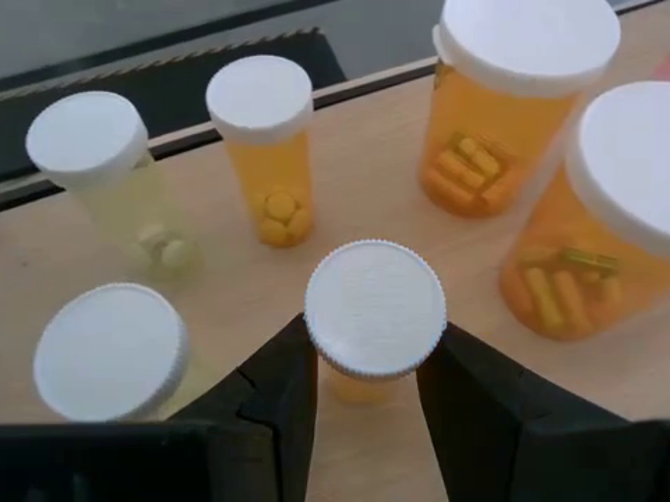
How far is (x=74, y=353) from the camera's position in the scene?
78 millimetres

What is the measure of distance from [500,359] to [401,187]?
10.4cm

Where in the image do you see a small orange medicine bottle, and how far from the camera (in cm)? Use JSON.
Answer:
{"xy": [374, 314], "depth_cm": 8.4}

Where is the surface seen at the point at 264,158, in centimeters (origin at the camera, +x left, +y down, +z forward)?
(1.8, -2.4, 11.7)

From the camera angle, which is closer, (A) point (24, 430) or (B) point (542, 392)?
(A) point (24, 430)

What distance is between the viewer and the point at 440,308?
8.4 centimetres

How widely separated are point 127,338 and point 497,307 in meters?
0.115

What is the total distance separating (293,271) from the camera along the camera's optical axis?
0.157 meters

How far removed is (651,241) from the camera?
89mm

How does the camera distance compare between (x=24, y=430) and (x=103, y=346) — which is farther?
(x=103, y=346)

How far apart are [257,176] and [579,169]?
0.079 m

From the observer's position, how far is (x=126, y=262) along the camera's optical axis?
0.158m

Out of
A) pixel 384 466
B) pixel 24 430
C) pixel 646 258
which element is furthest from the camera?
pixel 384 466

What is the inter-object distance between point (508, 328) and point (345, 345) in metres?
0.085

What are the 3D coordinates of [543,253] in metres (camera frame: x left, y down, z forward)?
(-0.055, 0.001, 0.121)

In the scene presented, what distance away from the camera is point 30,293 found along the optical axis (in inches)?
6.01

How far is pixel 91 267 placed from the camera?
0.515 ft

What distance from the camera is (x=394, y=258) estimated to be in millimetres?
88
